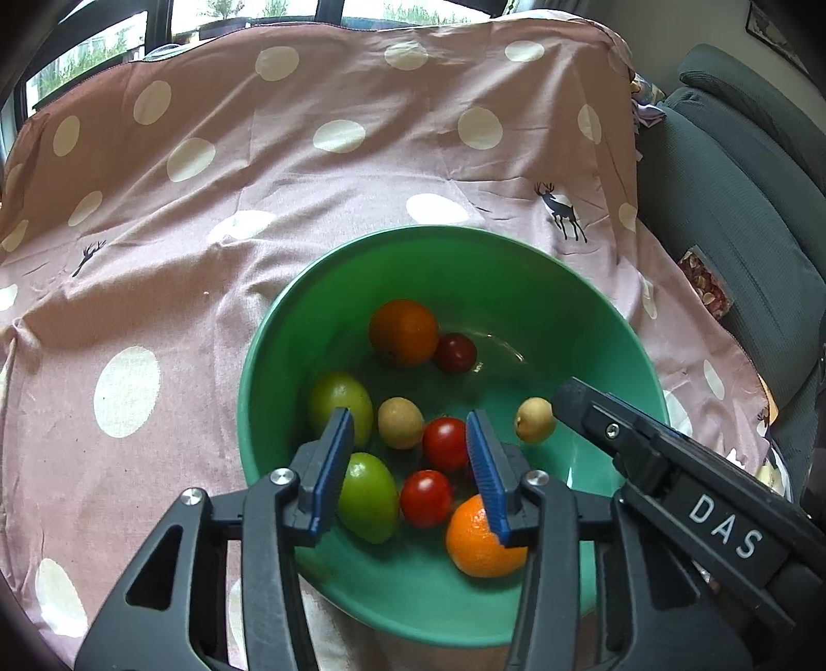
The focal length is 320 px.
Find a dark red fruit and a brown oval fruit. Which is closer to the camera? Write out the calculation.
Dark red fruit: pixel (455, 352), depth ≈ 19.6 cm
Brown oval fruit: pixel (400, 422), depth ≈ 15.7 cm
Compare the depths: 15.7 < 19.6
Closer to the camera: brown oval fruit
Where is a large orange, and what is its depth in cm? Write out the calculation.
Position in the image: (403, 333)
Edge pixels: (368, 333), (440, 333)
Span in the image = 440 − 368 = 72 px
Physical span ≈ 4.2 cm
Distance from the camera = focal length × physical span / span in the image = 320 × 4.2 / 72 = 18.7 cm
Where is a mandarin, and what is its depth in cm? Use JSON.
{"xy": [482, 537], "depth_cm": 11.8}
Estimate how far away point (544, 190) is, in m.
0.393
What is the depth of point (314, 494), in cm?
7.1
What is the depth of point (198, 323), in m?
0.187
